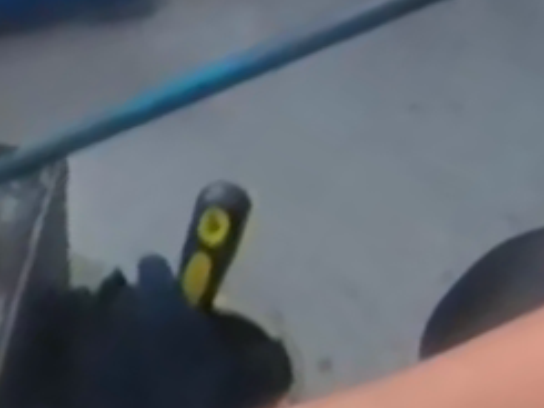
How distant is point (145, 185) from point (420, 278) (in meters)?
0.271

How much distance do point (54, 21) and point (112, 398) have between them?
570mm

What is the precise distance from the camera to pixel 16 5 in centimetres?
125.3

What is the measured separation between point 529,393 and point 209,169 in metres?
0.827

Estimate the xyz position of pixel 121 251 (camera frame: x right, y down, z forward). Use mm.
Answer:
(-141, 44, 1303)

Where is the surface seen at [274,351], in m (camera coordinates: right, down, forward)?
(0.001, 0.091, 0.868)

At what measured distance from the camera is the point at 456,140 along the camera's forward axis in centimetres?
123.8

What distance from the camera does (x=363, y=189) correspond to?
47.66 inches

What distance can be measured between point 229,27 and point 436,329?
0.756 metres

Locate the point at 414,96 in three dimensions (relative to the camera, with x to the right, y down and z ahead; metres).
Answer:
(0.126, -0.096, 1.249)

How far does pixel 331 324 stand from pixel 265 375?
0.293m

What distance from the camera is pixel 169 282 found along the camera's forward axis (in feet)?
2.736

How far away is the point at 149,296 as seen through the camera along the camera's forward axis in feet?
2.715

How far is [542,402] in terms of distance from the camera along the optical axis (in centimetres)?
43.2

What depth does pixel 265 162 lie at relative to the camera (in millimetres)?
1225

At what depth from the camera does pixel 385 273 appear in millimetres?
1160

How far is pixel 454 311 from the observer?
0.593 meters

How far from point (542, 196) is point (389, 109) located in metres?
0.166
